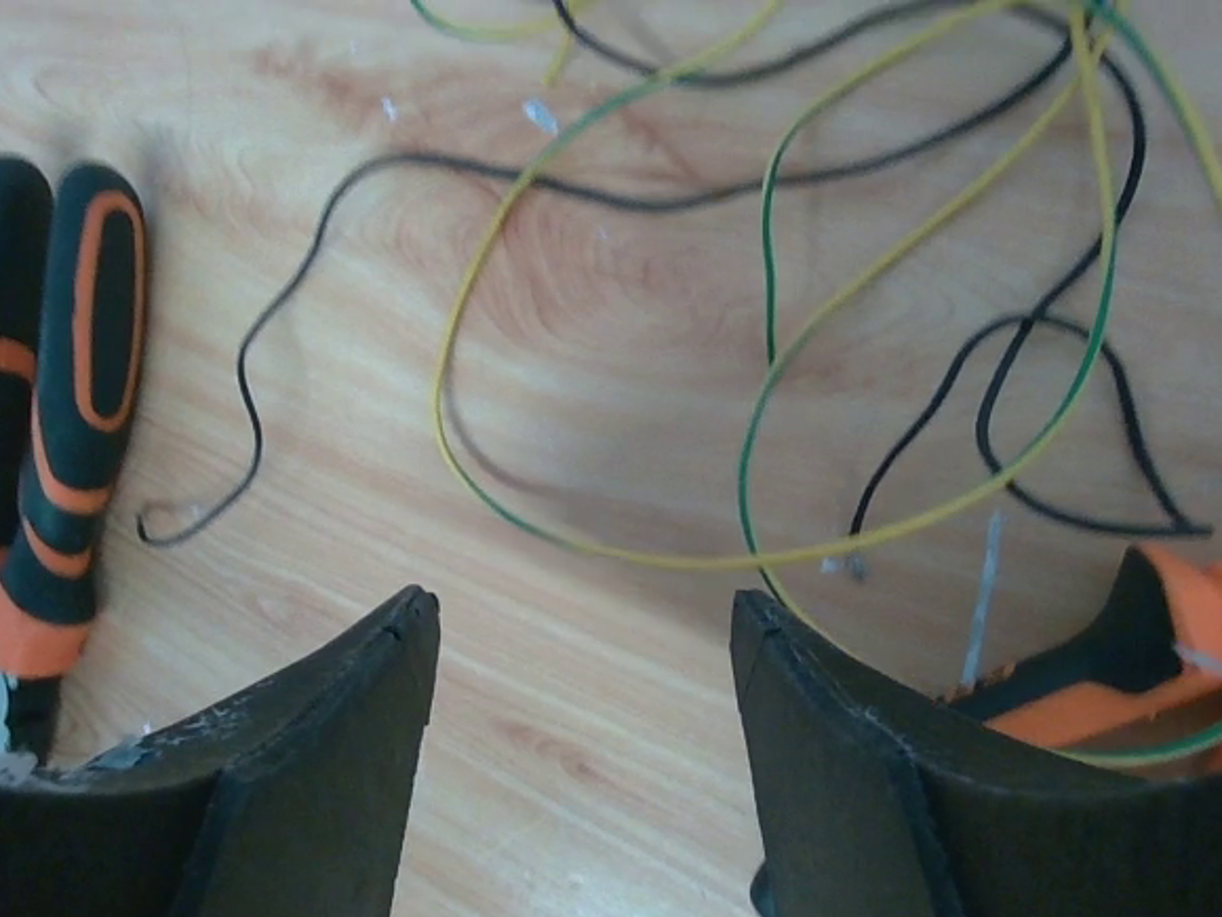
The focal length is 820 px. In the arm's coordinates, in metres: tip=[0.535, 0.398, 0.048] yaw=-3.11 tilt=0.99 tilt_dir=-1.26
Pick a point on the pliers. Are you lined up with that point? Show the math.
Pliers: pixel (68, 336)
Where the gripper would land if it went straight down: (601, 601)
Gap right in the image: about -0.132 m
Gap up in the image: about 0.063 m
Image right, in the arm's axes = (cos(yaw), sin(yaw)) = (cos(-3.11), sin(-3.11)) = (-1.000, -0.032)
Image up, in the arm's axes = (-sin(yaw), cos(yaw)) = (0.032, -1.000)
Move = gap right * image right + gap up * image up = -0.132 * (-1.000, -0.032) + 0.063 * (0.032, -1.000) = (0.134, -0.059) m
Goal = tip + move = (0.535, 0.398) + (0.134, -0.059) = (0.669, 0.339) m
Distance to move = sqrt(0.134^2 + (-0.059)^2) = 0.146 m
Lined up (within 0.02 m)? 0.146 >= 0.02, so no
